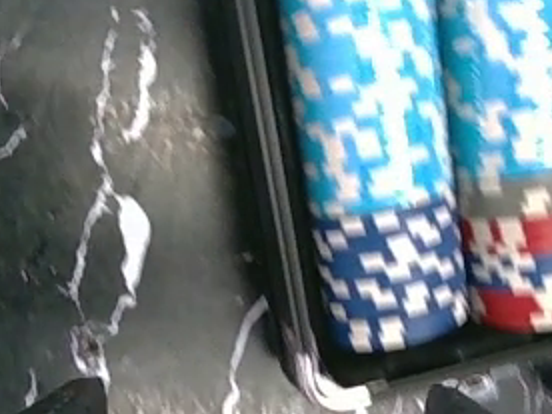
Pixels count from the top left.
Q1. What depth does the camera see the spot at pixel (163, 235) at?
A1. 23.0 centimetres.

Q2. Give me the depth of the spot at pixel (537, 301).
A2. 21.2 centimetres.

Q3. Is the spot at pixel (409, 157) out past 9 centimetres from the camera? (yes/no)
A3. Yes.

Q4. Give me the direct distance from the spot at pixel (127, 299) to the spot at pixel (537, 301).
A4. 11.6 centimetres.

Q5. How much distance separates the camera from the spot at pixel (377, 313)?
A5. 20.1 centimetres.

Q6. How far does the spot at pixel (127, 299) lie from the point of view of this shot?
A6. 22.8 centimetres.

